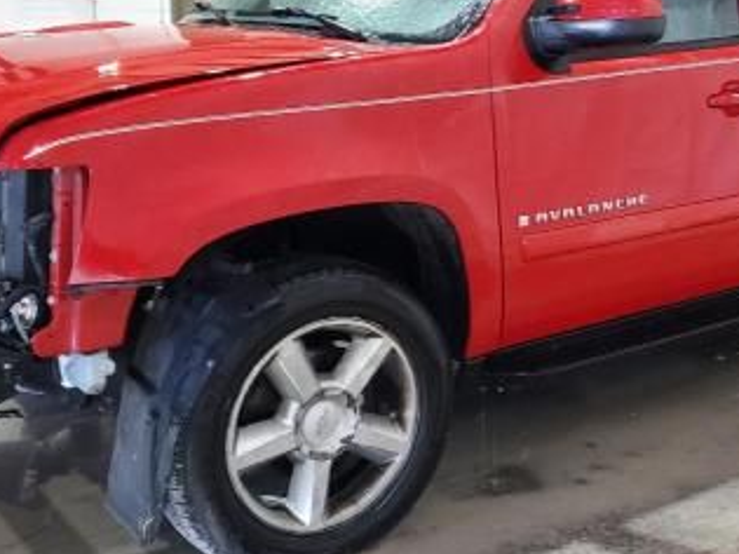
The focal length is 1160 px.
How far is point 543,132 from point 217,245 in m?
0.89

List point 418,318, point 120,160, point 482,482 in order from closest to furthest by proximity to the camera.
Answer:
point 120,160, point 418,318, point 482,482

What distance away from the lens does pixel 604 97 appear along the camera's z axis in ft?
10.1

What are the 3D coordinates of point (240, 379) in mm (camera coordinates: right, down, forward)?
(-285, 225, 2655)

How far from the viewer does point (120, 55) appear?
9.43 ft

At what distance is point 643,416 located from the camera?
152 inches

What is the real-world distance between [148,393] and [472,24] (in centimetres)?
119

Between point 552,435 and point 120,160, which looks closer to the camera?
point 120,160

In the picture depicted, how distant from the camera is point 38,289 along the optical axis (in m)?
2.55

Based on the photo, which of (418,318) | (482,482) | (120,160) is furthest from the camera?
(482,482)

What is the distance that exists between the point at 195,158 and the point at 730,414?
2.20 metres

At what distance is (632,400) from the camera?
4010mm

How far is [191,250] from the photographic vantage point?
2532 mm

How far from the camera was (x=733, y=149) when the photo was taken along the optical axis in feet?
11.1

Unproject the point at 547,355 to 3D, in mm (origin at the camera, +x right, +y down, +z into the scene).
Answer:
(498, 218, 3225)

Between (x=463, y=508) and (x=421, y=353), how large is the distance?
1.86 feet

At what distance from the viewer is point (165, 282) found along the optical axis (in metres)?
2.73

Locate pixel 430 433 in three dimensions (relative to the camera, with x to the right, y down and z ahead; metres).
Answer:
(0.16, 0.40, 2.99)

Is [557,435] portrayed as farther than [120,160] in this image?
Yes

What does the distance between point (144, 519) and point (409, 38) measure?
1316mm

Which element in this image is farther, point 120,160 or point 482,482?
point 482,482

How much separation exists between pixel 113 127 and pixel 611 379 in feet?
7.87

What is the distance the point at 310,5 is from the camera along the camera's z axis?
3.37 meters
